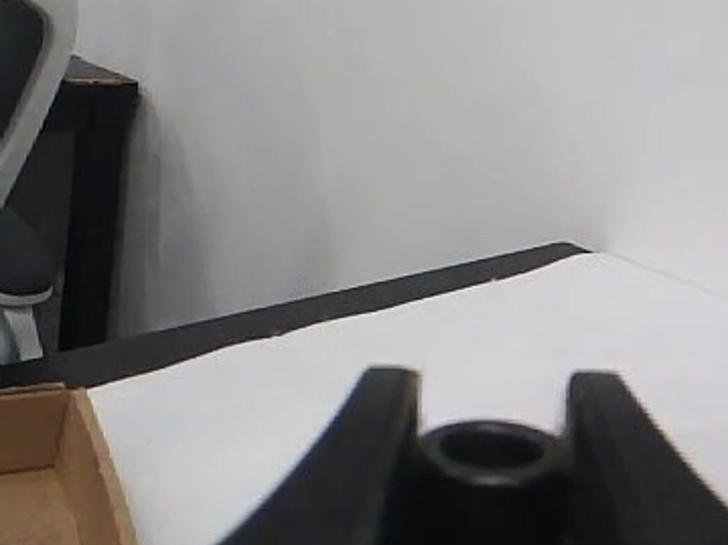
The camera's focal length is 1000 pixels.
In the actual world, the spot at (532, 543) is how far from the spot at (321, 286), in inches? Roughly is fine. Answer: roughly 47 inches
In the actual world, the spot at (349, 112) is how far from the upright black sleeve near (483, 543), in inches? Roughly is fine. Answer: roughly 43 inches
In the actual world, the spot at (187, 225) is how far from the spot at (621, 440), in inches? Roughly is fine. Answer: roughly 56 inches
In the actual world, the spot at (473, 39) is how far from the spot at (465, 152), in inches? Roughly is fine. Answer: roughly 5 inches
